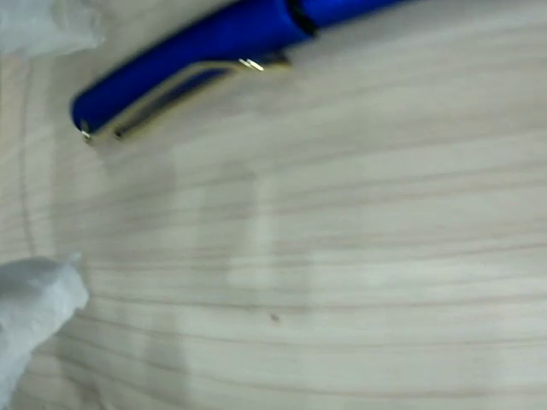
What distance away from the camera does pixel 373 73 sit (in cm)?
6.0

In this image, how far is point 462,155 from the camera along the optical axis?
2.25 inches

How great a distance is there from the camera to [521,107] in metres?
0.05
